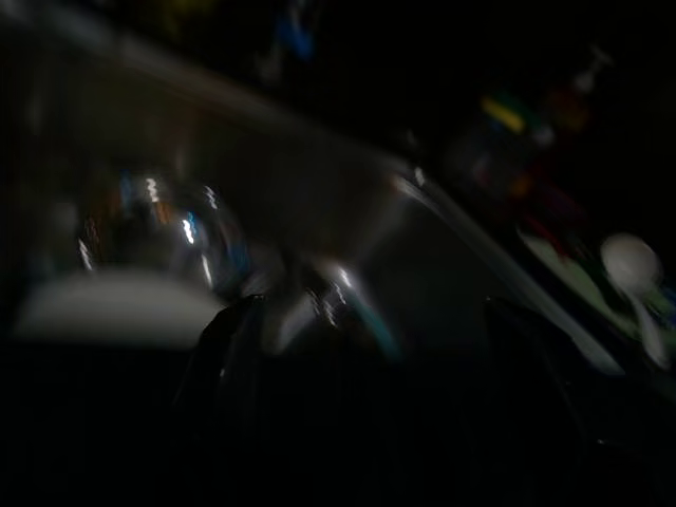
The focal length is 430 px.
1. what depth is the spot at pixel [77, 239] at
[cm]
39.2cm.
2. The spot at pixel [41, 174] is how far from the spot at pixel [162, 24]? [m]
Looks like 0.197m.
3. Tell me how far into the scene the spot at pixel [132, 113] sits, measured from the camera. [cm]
It's roughly 42.8cm from the lens.
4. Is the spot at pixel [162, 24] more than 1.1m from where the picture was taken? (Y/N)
N
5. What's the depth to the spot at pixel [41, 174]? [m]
Roughly 0.391m from the viewpoint.
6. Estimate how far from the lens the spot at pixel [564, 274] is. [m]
Its depth is about 0.485m.
